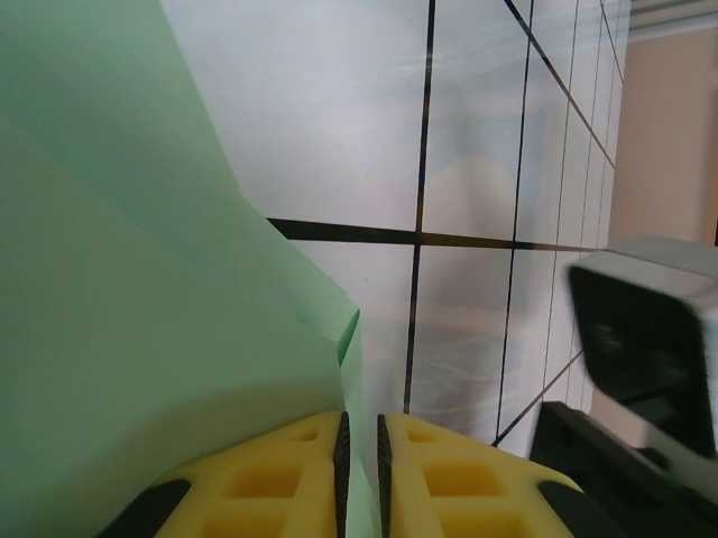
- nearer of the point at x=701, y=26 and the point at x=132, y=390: The point at x=132, y=390
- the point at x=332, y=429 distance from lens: 8 centimeters
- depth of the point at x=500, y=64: 18 centimeters
